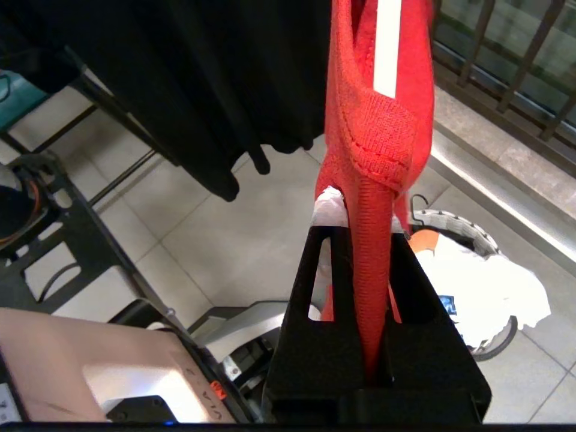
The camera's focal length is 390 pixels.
Give me the depth of pixel (227, 272). Answer in m. Just the number.
Answer:
1.31
Compute the depth of the pale tiled floor at (220, 227) in camera coordinates. Answer in m. Just the number.
Answer:
1.38
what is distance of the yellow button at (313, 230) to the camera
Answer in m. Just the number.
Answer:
Not in frame
I want to know how far pixel (263, 287) is from pixel (475, 95). Answer in m. Just the number.
Answer:
0.84
